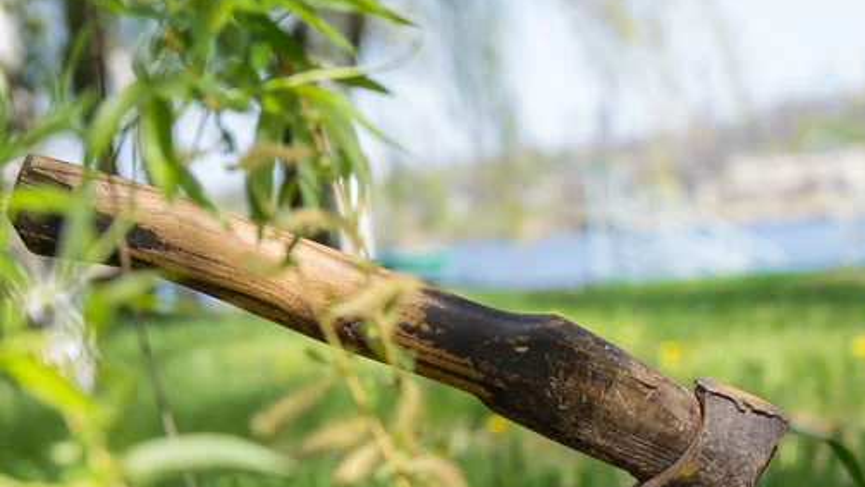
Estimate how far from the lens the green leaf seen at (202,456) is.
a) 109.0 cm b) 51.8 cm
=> b
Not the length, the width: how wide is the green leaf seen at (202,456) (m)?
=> 0.010 m
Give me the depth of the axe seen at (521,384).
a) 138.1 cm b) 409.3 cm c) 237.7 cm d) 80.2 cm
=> d
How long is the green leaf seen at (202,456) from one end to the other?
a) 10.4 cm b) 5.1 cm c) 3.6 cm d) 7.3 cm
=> b
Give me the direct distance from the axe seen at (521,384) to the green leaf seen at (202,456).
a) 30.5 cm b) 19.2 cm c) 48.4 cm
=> a
